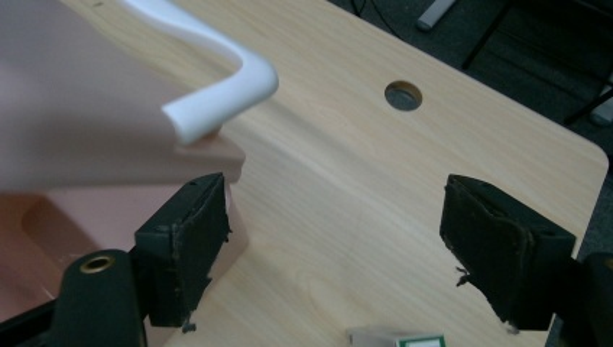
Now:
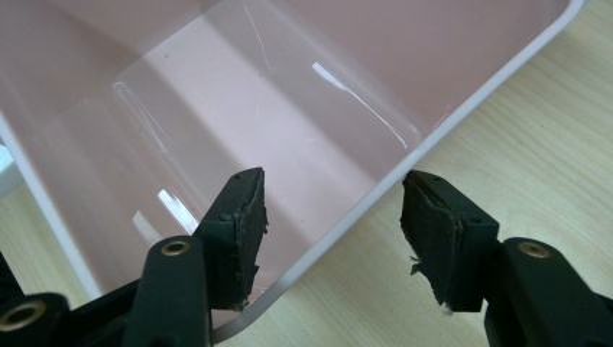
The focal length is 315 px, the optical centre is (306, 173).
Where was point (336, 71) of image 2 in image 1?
hidden
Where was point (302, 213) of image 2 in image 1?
hidden
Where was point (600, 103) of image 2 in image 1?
[350, 193]
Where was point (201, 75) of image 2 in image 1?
[90, 206]
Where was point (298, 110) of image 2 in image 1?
hidden
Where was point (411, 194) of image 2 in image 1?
on the gripper
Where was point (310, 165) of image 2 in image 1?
hidden
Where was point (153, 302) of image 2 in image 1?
on the gripper
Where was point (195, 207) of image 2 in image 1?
hidden
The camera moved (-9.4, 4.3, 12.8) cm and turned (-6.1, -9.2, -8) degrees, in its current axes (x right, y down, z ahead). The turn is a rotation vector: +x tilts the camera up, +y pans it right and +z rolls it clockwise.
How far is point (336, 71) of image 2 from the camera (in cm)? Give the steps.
Match in image 1: hidden, so can't triangulate
Depth by eye ≈ 22.8 cm
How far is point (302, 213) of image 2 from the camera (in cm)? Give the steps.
Match in image 1: hidden, so can't triangulate
Depth by eye ≈ 19.8 cm
